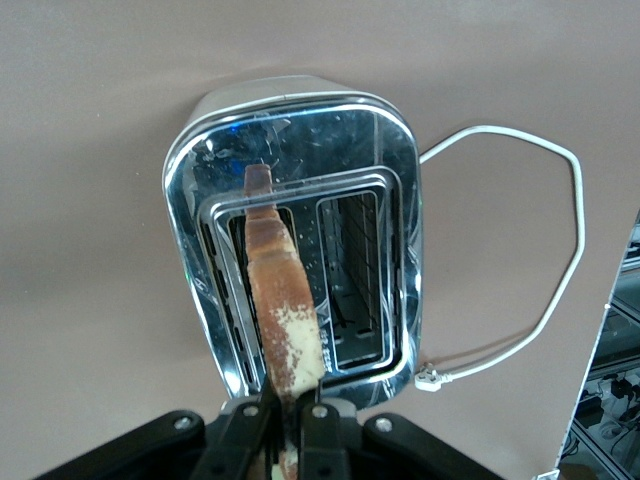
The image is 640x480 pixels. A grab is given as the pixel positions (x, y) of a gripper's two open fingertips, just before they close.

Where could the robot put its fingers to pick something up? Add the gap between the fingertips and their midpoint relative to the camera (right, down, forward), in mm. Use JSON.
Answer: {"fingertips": [[456, 358], [456, 383]], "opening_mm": 55, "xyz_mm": [204, 197, 586]}

